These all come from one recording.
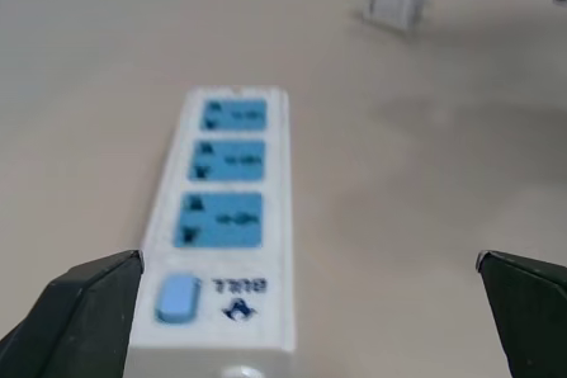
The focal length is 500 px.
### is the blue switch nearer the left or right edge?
left

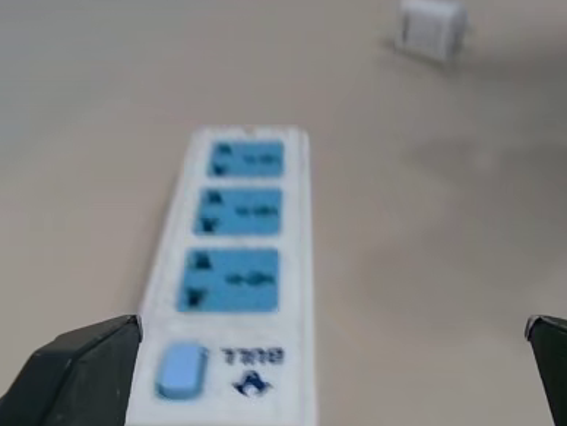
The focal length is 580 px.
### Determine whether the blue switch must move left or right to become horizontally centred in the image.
right

